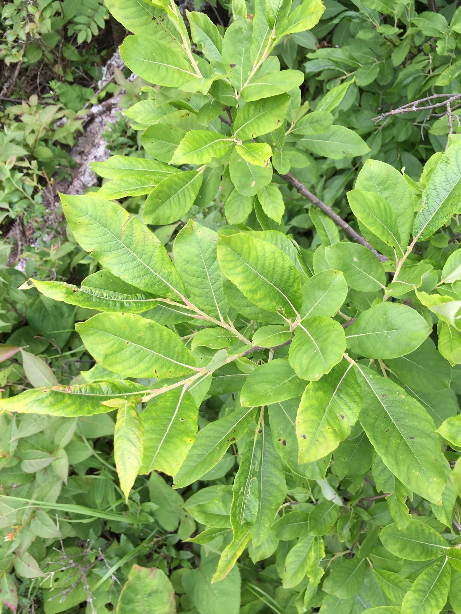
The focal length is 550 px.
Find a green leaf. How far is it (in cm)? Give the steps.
Position in the image: (402, 435)
Edge pixels: (357, 365), (439, 503)
Apparent size = sqrt((439 - 357)^2 + (503 - 365)^2) = 161 px
Physical size: about 9.2 cm
Depth = focal length * physical size / apparent size = 550 * 9.2 / 161 = 31.4 cm
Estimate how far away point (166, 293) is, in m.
0.34
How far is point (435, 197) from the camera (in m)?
0.34
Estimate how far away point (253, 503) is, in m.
0.36
